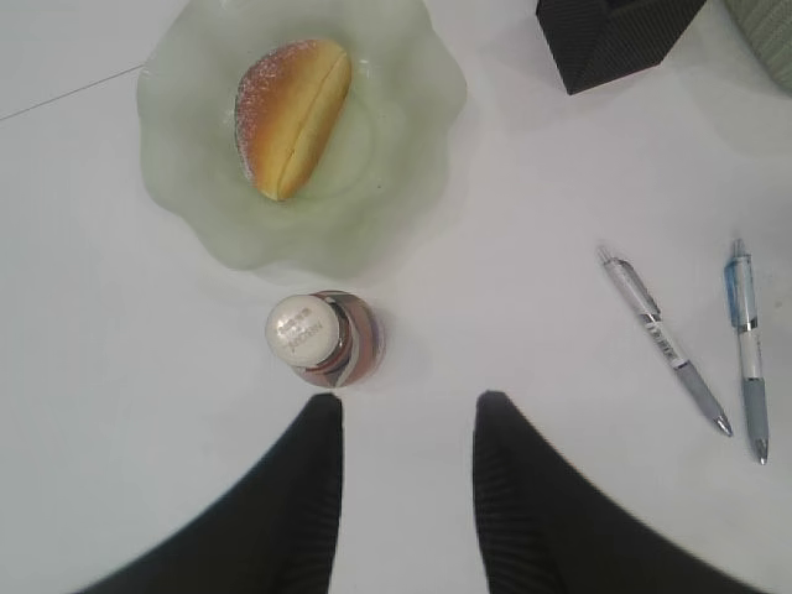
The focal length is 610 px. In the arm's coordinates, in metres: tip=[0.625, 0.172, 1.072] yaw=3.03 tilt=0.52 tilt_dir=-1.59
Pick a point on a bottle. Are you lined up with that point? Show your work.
Bottle: at (326, 333)
Going straight down, the gripper lands at: (426, 389)
Error right in the picture ≈ -0.043 m
Error up in the picture ≈ 0.029 m
Picture right, in the arm's axes = (cos(yaw), sin(yaw)) = (cos(3.03), sin(3.03)) = (-0.994, 0.111)
Picture up, in the arm's axes = (-sin(yaw), cos(yaw)) = (-0.111, -0.994)
Move = error right * picture right + error up * picture up = -0.043 * (-0.994, 0.111) + 0.029 * (-0.111, -0.994) = (0.040, -0.034) m
Target = tip + move = (0.625, 0.172) + (0.040, -0.034) = (0.665, 0.138) m
Length of the move = sqrt(0.040^2 + (-0.034)^2) = 0.052 m
Lined up (within 0.02 m)? 0.052 >= 0.02, so no
